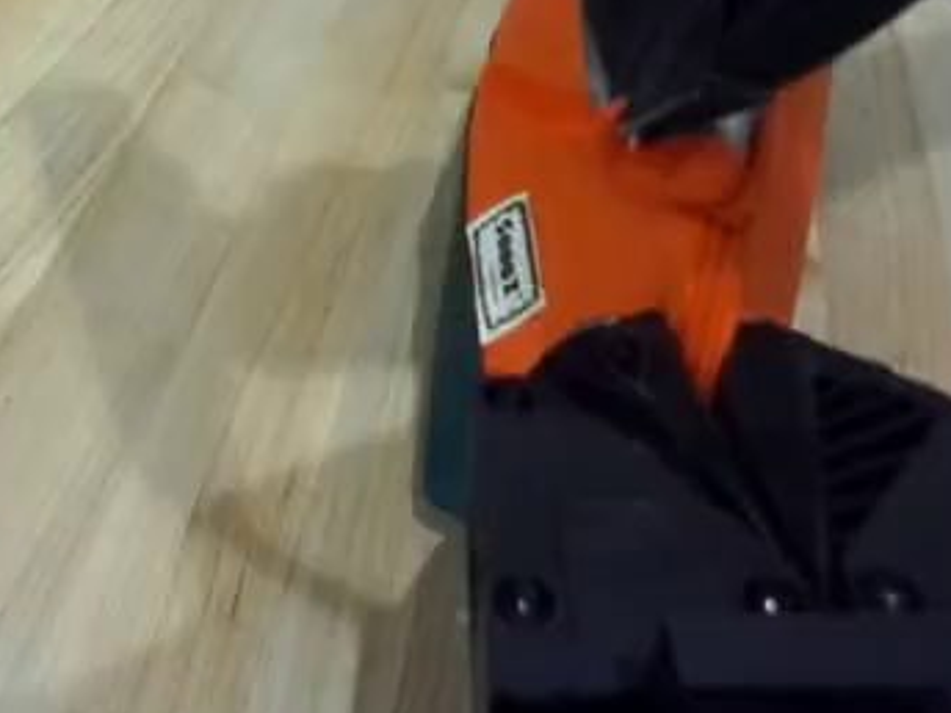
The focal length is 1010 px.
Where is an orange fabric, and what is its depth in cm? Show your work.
Position in the image: (523, 128)
Edge pixels: (471, 131), (818, 164)
Span in pixels = sqrt((818 - 471)**2 + (164 - 131)**2) = 349 px
Physical span ~ 7.9 cm
Distance = focal length * physical span / span in pixels = 1010 * 7.9 / 349 = 22.9 cm
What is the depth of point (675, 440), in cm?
15.8
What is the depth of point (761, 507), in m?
0.148
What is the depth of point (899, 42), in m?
0.426
